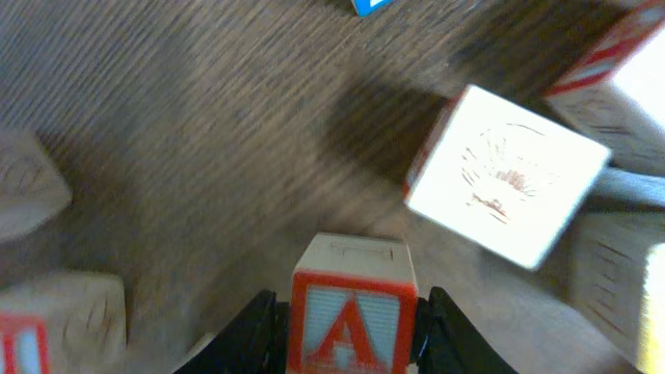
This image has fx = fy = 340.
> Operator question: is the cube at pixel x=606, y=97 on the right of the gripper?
yes
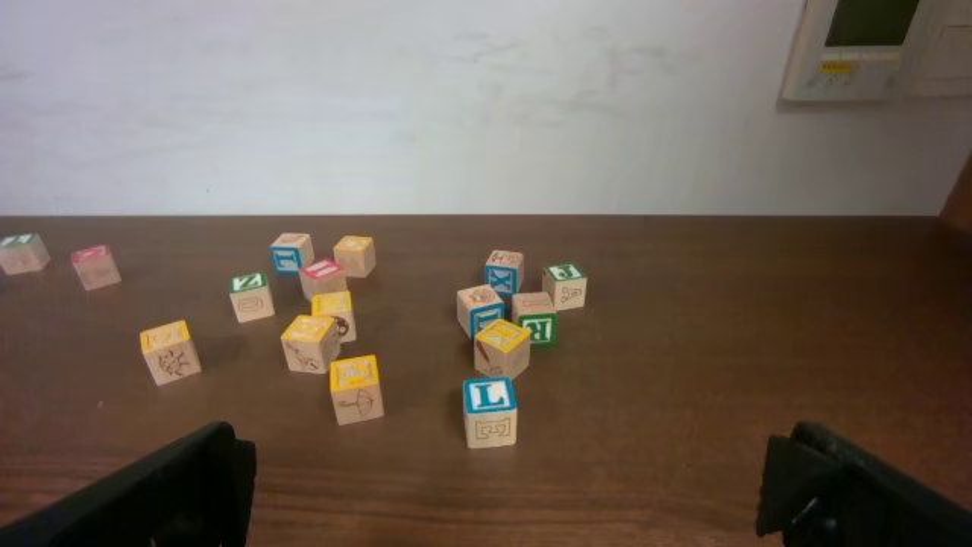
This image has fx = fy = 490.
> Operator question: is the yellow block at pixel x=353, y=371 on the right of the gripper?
no
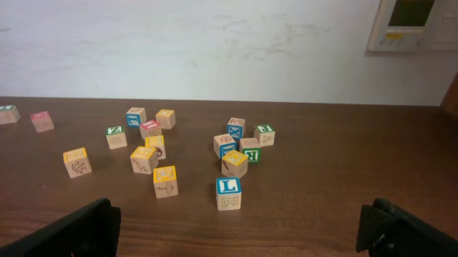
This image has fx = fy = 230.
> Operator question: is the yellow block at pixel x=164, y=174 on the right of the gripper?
no
